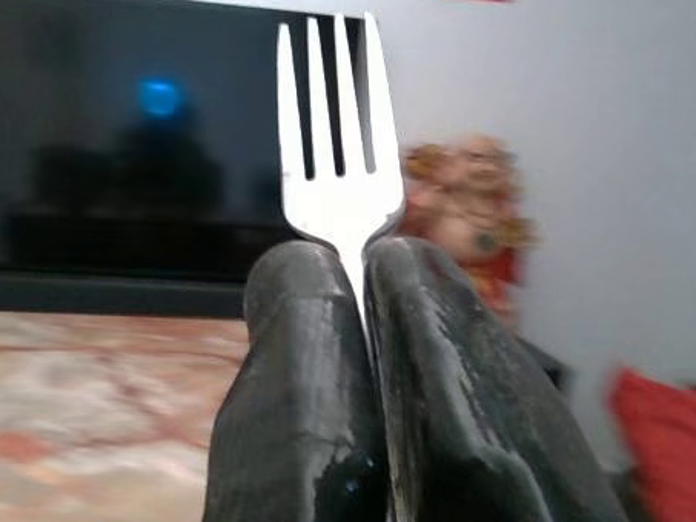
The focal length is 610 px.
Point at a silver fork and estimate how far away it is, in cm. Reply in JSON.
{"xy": [338, 211], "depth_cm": 11.1}
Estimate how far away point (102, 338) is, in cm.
80.0
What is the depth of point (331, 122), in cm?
12.1
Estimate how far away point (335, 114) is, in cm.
12.1
